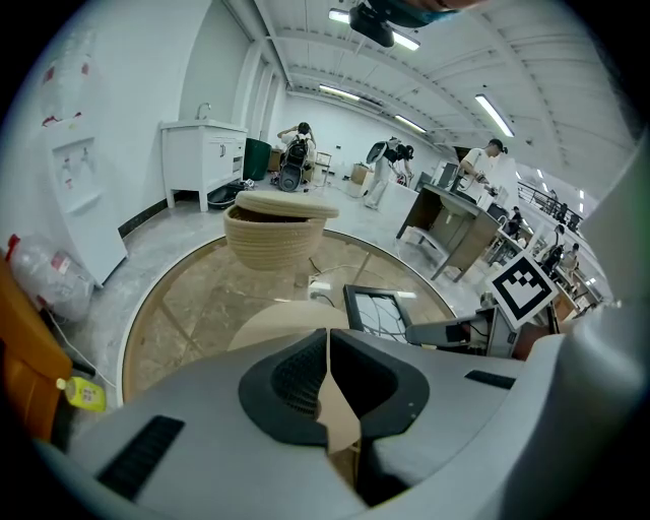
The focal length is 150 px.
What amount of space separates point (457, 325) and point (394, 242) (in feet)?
5.91

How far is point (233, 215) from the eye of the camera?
234 mm

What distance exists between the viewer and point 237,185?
4.999ft

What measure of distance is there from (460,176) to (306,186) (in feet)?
8.10

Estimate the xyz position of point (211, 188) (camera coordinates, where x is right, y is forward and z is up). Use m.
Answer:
(-1.124, 1.231, 0.663)

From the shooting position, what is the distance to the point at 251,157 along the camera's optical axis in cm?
201.3

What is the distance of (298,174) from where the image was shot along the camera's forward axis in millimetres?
2297

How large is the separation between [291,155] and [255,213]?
2488 millimetres

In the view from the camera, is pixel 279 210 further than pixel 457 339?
Yes

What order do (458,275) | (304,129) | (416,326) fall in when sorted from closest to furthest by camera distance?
(416,326) → (458,275) → (304,129)

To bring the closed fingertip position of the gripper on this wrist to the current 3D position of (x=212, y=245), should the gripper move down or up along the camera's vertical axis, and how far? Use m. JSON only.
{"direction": "up", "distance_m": 0.076}

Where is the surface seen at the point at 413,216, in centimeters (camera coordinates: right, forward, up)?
(107.3, 172.8, 48.6)

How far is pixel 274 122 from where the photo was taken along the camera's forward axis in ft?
11.46

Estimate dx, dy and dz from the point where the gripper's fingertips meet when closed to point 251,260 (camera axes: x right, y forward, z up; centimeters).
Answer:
(-13.1, 12.8, 4.6)

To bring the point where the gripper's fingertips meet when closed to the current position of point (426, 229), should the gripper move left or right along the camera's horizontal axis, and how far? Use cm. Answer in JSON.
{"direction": "right", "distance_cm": 133.2}

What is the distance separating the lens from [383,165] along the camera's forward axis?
2.39 m

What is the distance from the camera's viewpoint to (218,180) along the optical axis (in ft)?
4.34

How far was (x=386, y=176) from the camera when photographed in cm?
249.7

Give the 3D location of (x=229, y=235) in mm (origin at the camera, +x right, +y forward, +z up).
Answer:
(-156, 222, 34)

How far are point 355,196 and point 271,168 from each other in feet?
6.67

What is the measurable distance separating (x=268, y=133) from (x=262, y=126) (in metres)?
0.27

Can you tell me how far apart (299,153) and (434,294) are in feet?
8.49

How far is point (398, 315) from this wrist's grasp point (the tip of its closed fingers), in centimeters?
18.2

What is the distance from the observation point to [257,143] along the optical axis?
1859 millimetres

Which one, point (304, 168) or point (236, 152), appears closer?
point (236, 152)

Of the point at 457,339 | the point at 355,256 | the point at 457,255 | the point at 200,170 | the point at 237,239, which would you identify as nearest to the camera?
the point at 457,339

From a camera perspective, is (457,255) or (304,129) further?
(304,129)
